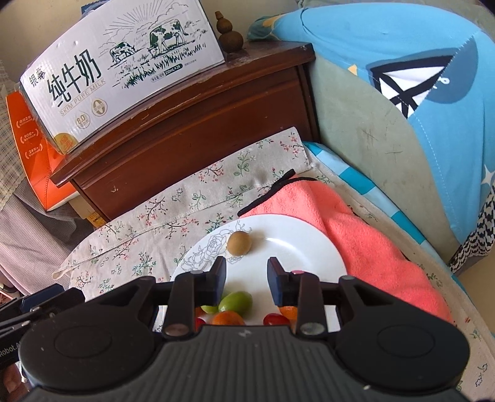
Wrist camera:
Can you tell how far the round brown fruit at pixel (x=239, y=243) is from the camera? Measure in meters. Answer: 0.252 m
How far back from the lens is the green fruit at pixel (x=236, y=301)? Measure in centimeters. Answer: 20.4 cm
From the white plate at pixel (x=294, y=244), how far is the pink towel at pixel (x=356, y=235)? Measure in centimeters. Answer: 6.7 cm
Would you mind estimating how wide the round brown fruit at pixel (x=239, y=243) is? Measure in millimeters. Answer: 28 mm
